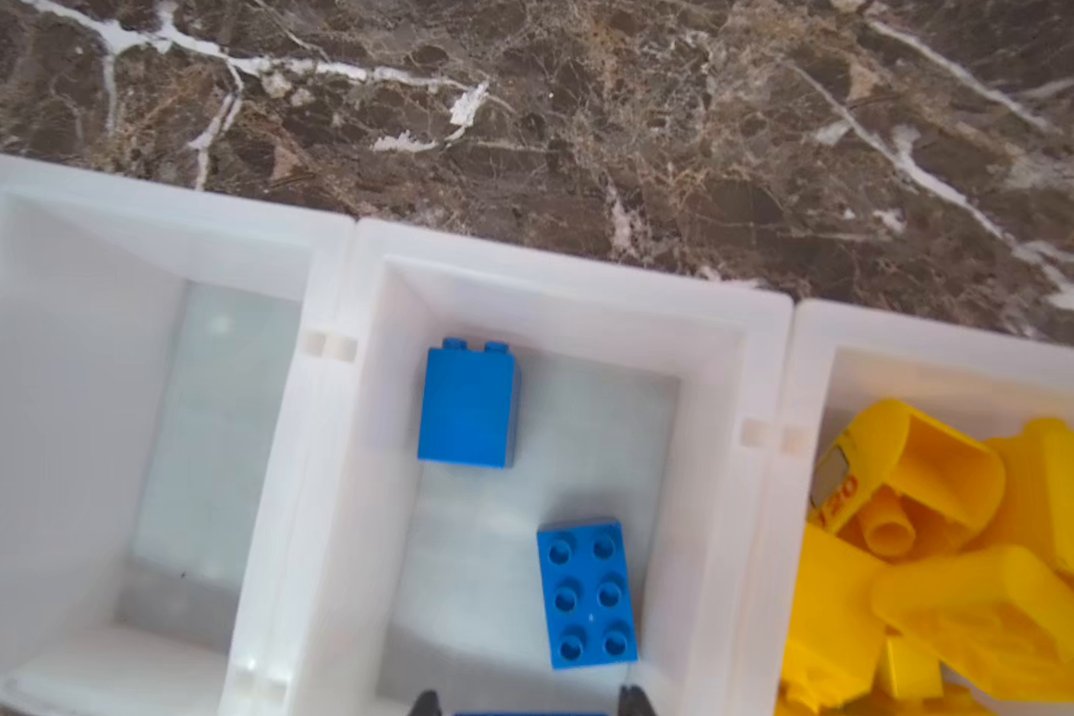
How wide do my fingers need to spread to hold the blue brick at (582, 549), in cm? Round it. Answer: The true width of the blue brick at (582, 549) is 3 centimetres.
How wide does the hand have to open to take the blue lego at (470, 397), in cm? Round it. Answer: The true width of the blue lego at (470, 397) is 3 centimetres.
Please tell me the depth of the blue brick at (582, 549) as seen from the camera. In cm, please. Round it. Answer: In this image, the depth of the blue brick at (582, 549) is roughly 19 centimetres.
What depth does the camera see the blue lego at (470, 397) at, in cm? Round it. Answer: The estimated depth of the blue lego at (470, 397) from the camera is 18 centimetres.
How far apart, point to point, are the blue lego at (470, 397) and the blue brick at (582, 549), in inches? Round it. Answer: The blue brick at (582, 549) lies at a distance from the blue lego at (470, 397) of about 3 inches.
